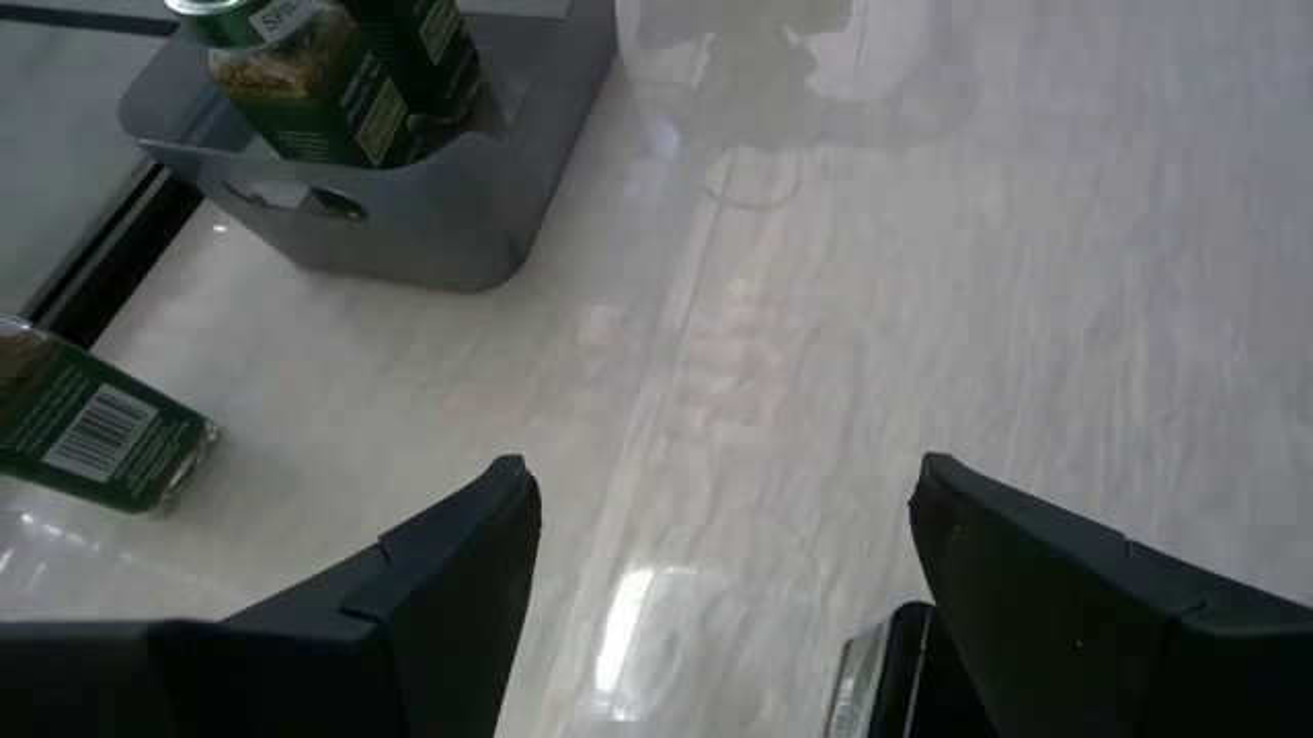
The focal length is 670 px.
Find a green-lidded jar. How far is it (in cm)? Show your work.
Position in the image: (103, 439)
Edge pixels: (51, 488), (113, 368)
Span in the image = sqrt((113 - 51)^2 + (488 - 368)^2) = 135 px
True span ≈ 4.1 cm
Depth = focal length * true span / span in the image = 670 * 4.1 / 135 = 20.3 cm
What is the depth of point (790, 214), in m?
0.29
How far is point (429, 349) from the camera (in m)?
0.28
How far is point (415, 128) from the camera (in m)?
0.30
